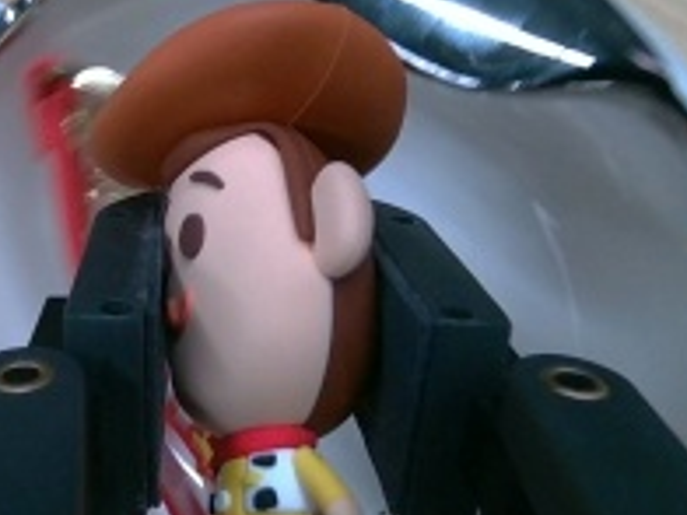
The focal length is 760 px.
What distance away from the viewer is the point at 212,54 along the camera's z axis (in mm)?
87

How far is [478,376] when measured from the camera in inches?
3.20

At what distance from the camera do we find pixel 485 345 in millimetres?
80

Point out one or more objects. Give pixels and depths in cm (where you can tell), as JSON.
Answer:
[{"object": "small cowboy figurine", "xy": [264, 253], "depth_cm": 8.7}, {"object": "shiny silver bowl", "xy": [573, 183]}]

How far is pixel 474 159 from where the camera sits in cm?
16.7

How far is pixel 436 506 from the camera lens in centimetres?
8.6

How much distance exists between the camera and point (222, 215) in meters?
0.089

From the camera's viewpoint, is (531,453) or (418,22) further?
(418,22)

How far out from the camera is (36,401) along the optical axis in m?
0.065

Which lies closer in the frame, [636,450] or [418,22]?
[636,450]

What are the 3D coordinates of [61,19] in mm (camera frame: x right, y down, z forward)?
(-50, -43, 128)

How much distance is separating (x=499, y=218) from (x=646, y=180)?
6.4 centimetres

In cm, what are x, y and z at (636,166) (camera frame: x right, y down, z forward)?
(3.6, -1.2, 10.4)

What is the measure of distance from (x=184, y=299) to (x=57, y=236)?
0.075 metres

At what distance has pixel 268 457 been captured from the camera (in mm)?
86
